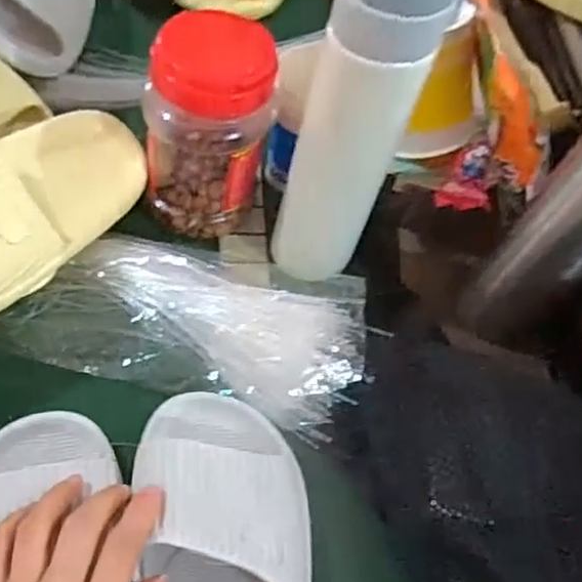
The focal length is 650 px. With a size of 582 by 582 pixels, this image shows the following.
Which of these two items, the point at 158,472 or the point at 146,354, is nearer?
the point at 158,472

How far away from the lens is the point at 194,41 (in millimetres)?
477

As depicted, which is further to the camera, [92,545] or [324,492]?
[324,492]

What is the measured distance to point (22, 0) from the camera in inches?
24.24

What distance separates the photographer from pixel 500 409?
455 mm

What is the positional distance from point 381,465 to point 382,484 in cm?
1.3

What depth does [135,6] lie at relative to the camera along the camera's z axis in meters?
0.755

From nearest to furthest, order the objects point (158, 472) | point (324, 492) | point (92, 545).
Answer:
point (92, 545)
point (158, 472)
point (324, 492)

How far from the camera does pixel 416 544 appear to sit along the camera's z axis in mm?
410

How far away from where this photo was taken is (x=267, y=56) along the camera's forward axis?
1.608 ft

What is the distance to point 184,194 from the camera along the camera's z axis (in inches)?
21.21

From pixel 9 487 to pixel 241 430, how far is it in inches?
6.01

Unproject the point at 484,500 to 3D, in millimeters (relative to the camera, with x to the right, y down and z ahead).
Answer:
(118, 135, 425)

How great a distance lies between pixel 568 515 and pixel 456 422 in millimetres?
84

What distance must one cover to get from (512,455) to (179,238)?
0.971ft

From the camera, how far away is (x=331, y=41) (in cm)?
42.1

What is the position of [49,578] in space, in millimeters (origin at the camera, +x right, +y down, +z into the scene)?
(-116, 139, 282)

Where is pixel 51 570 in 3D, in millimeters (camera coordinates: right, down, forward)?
(-116, 136, 285)

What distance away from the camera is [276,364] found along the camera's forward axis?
1.485 ft

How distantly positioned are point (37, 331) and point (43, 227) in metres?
0.074

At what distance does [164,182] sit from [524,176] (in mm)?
256

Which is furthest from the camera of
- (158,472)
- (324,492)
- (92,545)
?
(324,492)
